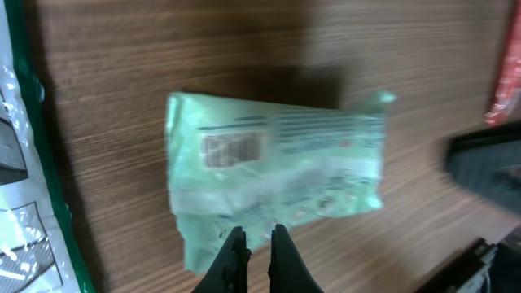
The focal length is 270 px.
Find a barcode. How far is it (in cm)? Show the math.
Location: (230, 150)
Endpoints: (203, 152), (261, 148)
Size in the image = √((261 - 203)² + (152 - 148)²) = 58 px
Physical size ≈ 2.5 cm
Distance = focal length · physical size / size in the image = 270 · 2.5 / 58 = 11.6 cm
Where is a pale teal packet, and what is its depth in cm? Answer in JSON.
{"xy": [275, 163], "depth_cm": 11.9}
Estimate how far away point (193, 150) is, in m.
0.11
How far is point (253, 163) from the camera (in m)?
0.12
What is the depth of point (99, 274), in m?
0.13
